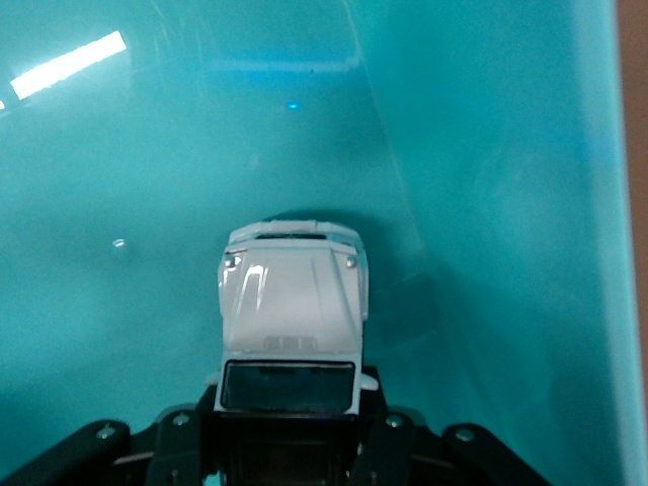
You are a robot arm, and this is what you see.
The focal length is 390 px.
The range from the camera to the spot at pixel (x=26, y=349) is 0.169 m.
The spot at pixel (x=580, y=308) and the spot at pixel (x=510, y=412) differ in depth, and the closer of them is the spot at pixel (x=580, y=308).
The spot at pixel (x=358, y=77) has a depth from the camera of 0.138 m.
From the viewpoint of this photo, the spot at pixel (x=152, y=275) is 0.160 m away.
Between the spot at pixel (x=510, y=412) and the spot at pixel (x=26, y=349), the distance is 0.205 m.
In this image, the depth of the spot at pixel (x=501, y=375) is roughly 0.146 m.
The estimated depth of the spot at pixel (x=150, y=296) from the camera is 0.164 m.
